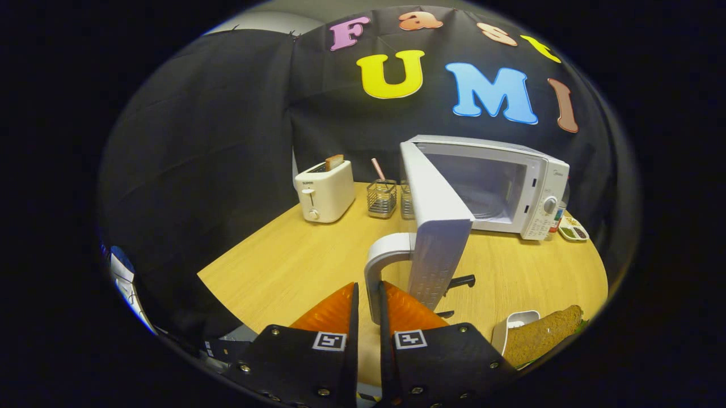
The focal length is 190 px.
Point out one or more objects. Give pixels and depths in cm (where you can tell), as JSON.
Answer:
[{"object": "white toaster", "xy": [324, 191], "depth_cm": 50.5}, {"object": "white dish", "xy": [510, 326]}, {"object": "white microwave", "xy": [510, 186], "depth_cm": 38.7}, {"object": "wooden table", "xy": [295, 266], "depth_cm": 40.0}, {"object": "small paint palette", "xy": [572, 229]}, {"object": "curved white handle", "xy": [378, 266], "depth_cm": 12.8}]

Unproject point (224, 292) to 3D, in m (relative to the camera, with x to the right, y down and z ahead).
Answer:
(-0.352, 0.228, 0.307)

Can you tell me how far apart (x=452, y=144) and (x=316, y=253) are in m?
0.429

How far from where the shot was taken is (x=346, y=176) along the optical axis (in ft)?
1.980

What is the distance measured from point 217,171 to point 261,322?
73.8 centimetres

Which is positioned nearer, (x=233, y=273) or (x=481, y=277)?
(x=481, y=277)

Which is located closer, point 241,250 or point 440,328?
point 440,328

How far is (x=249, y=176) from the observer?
0.768 m

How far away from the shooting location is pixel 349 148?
864mm

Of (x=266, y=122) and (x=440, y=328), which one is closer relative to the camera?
(x=440, y=328)

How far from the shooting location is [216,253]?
0.651 meters

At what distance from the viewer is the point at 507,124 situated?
48.5cm

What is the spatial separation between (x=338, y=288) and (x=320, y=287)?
4.0cm

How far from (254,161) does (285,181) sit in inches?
9.39

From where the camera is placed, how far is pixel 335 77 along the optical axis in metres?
0.685

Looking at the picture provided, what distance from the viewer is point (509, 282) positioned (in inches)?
10.24

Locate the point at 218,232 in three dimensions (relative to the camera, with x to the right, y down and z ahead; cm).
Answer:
(-70.2, 11.4, 65.8)

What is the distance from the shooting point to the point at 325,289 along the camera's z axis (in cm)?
33.2
